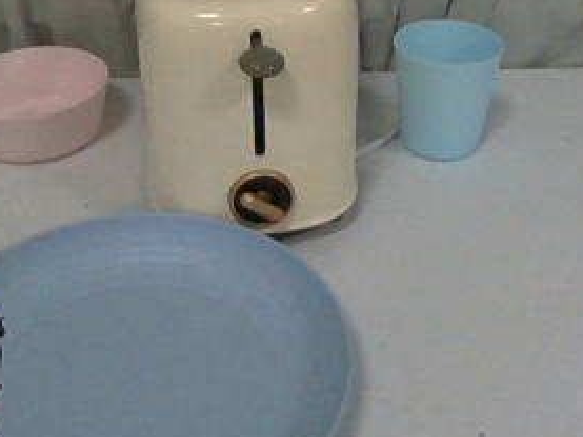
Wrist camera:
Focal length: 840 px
Judging by eye, the spot at pixel x=64, y=381 is 43.4 centimetres from the camera.
When the spot at pixel x=306, y=362 and the spot at pixel x=478, y=146 are compared by camera distance, the farther is the spot at pixel x=478, y=146.
Of the spot at pixel x=224, y=354 and the spot at pixel x=518, y=217, the shallower in depth is the spot at pixel x=224, y=354.
The estimated distance from the spot at pixel x=64, y=381 to the spot at pixel x=478, y=146 is 34.7 centimetres.
